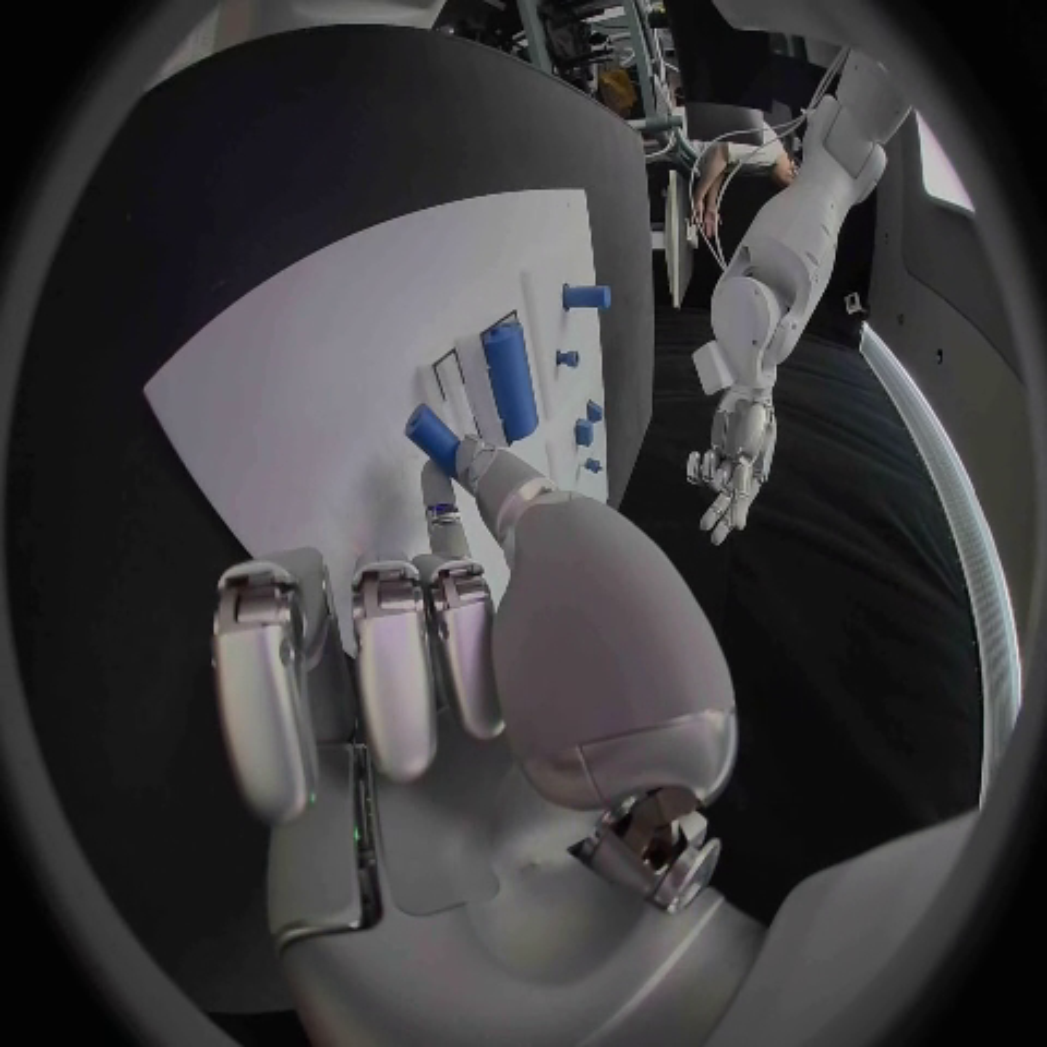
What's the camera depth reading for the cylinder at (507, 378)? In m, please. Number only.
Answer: 0.174
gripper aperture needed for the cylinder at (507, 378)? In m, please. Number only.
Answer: 0.025
